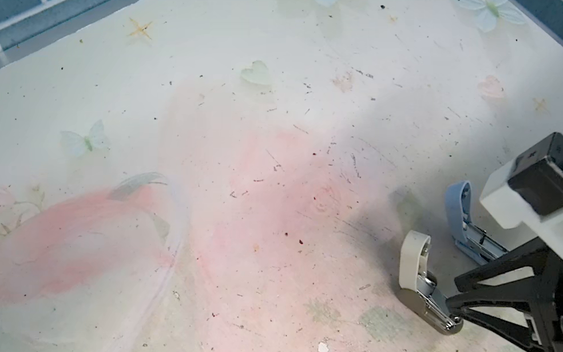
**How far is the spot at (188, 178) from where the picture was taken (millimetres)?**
about 378 mm

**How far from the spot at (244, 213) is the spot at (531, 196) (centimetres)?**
about 22.7 cm

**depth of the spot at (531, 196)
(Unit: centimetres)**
about 23.7 cm

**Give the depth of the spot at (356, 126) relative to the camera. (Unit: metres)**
about 0.455 m

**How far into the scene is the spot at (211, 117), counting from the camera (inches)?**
about 16.5 in

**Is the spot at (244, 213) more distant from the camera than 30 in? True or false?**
false

